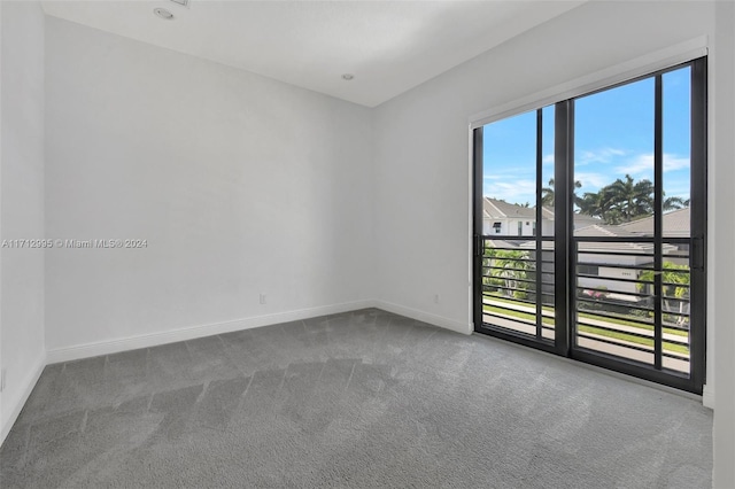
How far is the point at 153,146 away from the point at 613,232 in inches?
160

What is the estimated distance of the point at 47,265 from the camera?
2730mm

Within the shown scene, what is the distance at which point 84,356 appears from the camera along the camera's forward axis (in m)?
2.86

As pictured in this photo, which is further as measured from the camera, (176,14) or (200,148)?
(200,148)

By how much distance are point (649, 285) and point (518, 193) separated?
1258 millimetres

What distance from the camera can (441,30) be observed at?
2926 millimetres

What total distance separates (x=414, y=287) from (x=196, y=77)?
3.34m

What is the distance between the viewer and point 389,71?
369cm

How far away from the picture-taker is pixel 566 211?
109 inches

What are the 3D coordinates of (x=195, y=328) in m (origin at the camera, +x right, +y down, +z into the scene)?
(-1.76, 0.87, 3.41)

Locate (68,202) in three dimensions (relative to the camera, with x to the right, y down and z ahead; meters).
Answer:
(-2.53, -0.35, 2.81)

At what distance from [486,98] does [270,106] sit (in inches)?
94.3

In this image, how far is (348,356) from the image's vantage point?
2.93 metres

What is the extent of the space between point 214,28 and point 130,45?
2.85 ft

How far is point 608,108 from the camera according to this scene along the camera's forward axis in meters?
2.57

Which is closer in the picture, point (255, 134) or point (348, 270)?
point (255, 134)

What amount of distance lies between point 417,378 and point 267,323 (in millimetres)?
2062

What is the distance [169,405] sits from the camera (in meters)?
2.09

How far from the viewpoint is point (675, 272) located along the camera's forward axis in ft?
7.36

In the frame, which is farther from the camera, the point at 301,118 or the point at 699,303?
the point at 301,118

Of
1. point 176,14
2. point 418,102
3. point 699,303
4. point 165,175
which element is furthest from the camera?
point 418,102

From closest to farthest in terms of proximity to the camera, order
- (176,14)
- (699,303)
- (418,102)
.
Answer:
(699,303) → (176,14) → (418,102)

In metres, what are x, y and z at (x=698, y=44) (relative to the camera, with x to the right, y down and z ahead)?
(2.06, -1.24, 2.06)
